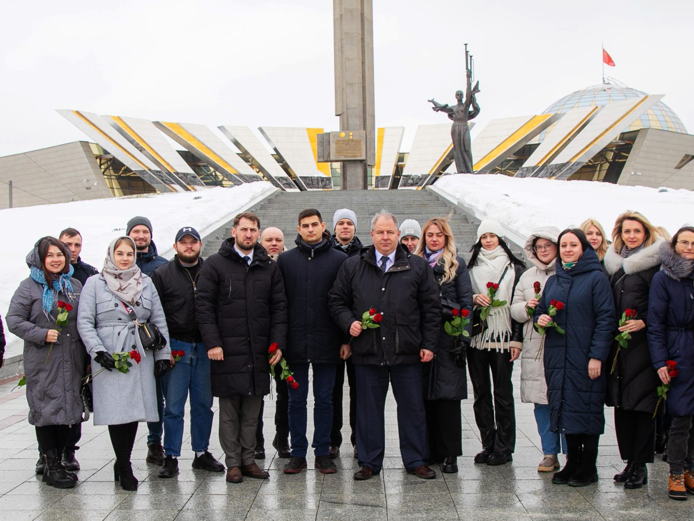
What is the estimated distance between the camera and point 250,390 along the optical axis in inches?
157

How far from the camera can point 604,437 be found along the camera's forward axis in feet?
15.5

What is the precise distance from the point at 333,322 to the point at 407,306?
0.46 m

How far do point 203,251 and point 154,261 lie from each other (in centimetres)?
737

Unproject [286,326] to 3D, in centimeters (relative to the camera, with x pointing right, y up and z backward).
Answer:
(-33, -37, -414)

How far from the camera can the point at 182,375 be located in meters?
4.22

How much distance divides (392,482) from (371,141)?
62.8 ft

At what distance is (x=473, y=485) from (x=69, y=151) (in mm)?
34131

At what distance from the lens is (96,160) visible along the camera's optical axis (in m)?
34.5

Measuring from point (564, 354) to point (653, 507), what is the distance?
32.9 inches

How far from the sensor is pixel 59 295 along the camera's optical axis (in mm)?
4040

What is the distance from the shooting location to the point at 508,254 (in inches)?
173

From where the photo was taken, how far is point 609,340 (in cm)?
373

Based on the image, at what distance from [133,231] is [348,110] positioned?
17912mm

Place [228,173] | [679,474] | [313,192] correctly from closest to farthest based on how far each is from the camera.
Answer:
1. [679,474]
2. [313,192]
3. [228,173]

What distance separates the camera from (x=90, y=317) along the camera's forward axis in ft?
12.8

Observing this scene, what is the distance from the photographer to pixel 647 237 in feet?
12.7

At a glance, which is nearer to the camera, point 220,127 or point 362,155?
point 362,155

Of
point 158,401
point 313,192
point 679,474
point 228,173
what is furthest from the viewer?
point 228,173

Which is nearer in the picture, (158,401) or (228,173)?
(158,401)

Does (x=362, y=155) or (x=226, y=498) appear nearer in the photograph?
(x=226, y=498)

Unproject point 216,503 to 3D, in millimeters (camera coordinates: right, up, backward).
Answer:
(-615, -1147, -3572)

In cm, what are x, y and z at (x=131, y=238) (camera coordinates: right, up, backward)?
(-124, 13, -434)
